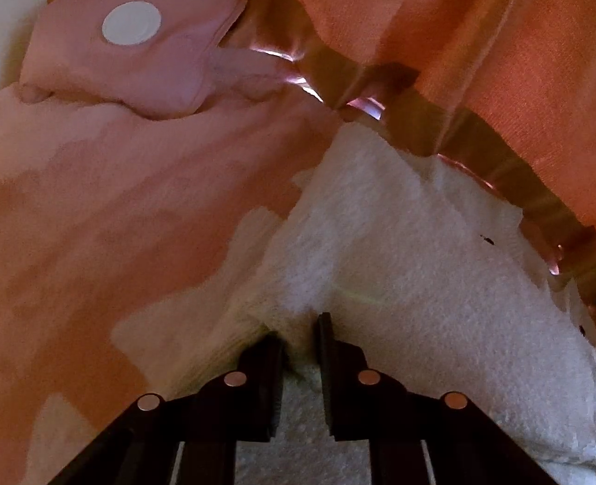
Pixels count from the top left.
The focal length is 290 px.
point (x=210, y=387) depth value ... 3.0 inches
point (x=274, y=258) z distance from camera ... 5.4 inches
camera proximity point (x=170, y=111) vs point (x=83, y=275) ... point (x=83, y=275)
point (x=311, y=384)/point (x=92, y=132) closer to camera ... point (x=311, y=384)
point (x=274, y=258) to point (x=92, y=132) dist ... 6.6 inches
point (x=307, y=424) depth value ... 4.1 inches
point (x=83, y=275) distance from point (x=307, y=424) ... 4.8 inches
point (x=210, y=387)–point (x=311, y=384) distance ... 2.1 inches
